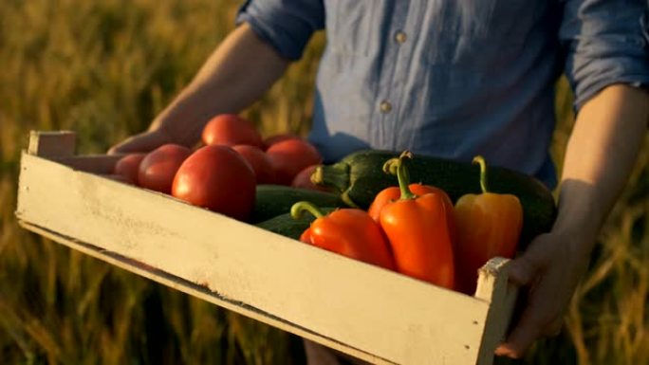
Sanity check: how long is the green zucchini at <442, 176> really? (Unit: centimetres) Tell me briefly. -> close to 25 centimeters
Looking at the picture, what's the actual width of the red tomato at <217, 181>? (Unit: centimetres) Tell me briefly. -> Looks like 8 centimeters.
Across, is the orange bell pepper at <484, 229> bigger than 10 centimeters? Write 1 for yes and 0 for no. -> 0
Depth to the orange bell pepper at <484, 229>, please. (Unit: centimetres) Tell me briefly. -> Roughly 135 centimeters.
